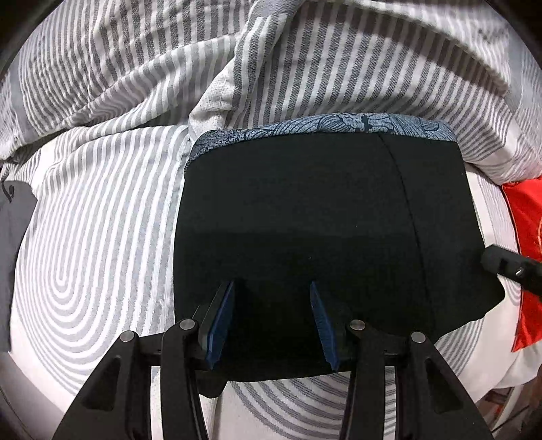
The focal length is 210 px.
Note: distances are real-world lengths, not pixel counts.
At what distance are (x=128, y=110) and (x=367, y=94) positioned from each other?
0.937ft

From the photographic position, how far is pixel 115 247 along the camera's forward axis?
0.180 m

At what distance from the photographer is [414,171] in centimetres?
12.9

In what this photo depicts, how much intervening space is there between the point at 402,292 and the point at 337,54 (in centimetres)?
21.6

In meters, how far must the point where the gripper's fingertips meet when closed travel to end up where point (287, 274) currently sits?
0.016

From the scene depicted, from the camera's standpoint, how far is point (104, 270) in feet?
0.563

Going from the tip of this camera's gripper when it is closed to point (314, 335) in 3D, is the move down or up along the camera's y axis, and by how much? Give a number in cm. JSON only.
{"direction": "down", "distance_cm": 2.8}

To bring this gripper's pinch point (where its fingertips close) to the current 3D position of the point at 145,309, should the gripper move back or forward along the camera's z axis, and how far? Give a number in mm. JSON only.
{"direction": "forward", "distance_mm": 42}

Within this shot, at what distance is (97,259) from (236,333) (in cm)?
18.7

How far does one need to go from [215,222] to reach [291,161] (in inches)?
2.68

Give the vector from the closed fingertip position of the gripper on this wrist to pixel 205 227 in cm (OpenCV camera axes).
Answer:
(-4.5, -3.5, 0.6)

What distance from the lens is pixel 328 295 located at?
97mm

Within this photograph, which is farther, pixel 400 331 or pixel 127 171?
pixel 127 171

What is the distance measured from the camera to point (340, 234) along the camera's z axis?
0.123 meters

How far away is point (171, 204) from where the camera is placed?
0.199 metres

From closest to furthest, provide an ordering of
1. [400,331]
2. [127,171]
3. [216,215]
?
[400,331], [216,215], [127,171]

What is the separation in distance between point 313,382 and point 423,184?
0.201 meters

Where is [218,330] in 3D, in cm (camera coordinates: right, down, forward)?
(-2.2, 4.2, 7.7)

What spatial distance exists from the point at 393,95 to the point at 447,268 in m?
0.188

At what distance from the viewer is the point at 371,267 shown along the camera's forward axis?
11.4 cm

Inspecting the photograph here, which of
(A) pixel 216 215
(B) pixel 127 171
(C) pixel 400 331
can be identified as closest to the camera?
(C) pixel 400 331

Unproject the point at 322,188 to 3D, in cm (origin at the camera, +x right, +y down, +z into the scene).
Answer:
(3.4, -2.6, 13.3)

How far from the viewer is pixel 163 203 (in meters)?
0.197

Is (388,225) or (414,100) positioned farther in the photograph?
(414,100)

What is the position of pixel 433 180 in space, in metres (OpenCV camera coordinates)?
(0.127, -0.037, 0.125)

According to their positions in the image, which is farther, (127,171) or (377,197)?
(127,171)

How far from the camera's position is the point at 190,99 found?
19.9cm
